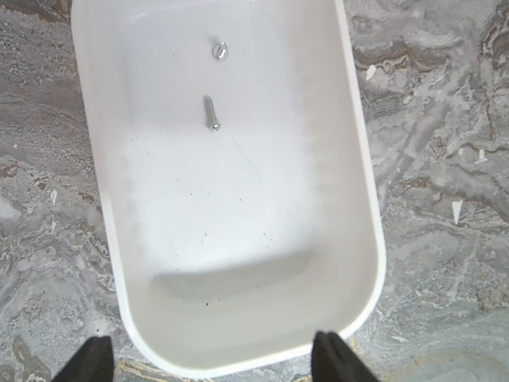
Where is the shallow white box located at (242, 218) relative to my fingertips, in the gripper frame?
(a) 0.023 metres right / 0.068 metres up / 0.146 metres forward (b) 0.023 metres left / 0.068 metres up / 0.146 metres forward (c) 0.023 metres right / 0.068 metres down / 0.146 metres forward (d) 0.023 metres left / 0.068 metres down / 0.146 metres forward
c
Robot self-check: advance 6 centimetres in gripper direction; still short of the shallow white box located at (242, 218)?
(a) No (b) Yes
b
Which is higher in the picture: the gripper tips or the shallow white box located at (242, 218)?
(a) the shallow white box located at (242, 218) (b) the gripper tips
a
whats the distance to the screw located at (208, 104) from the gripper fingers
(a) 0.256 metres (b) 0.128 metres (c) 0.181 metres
c
